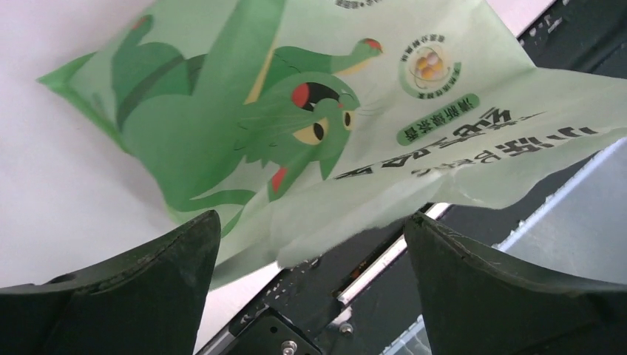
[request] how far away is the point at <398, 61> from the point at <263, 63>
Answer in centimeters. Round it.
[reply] 8 centimeters
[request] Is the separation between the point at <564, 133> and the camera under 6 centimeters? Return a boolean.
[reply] false
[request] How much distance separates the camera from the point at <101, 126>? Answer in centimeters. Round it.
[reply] 22 centimeters
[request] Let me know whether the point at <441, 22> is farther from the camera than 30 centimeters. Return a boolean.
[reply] false
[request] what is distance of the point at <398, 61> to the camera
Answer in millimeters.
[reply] 196 millimeters
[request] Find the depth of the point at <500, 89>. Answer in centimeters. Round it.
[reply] 19 centimeters
